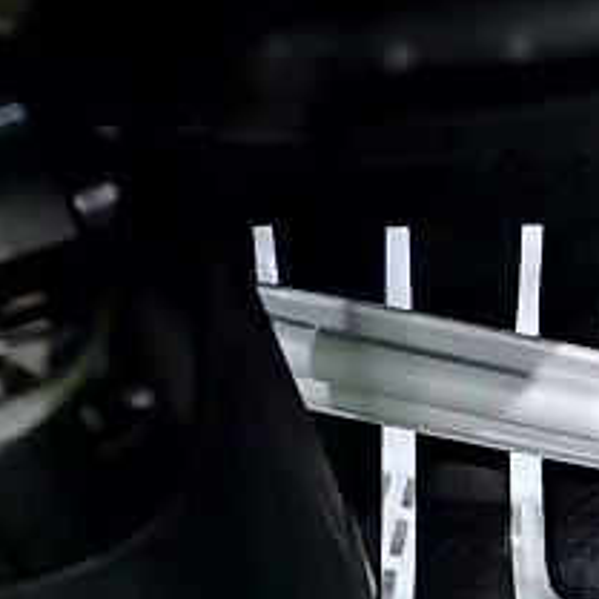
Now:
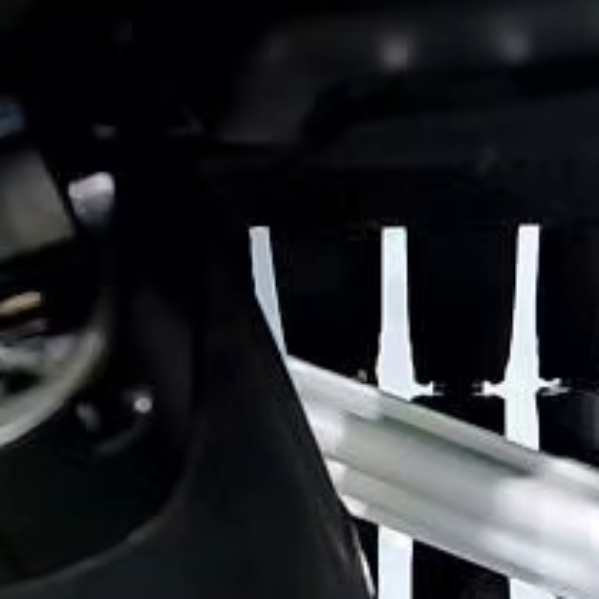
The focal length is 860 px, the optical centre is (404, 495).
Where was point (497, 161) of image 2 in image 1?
on the gripper
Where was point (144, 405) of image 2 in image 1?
on the gripper
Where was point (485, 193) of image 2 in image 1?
on the gripper
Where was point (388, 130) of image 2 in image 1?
on the gripper
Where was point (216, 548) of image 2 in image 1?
on the gripper
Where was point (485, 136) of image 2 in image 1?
on the gripper
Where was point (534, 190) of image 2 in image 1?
on the gripper
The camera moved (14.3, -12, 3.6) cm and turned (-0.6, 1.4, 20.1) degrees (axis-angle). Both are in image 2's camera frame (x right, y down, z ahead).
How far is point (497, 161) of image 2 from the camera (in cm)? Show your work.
Match in image 1: it moves with the camera, so can't triangulate
Depth ≈ 6.9 cm
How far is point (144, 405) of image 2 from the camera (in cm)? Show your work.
Match in image 1: it moves with the camera, so can't triangulate
Depth ≈ 5.7 cm
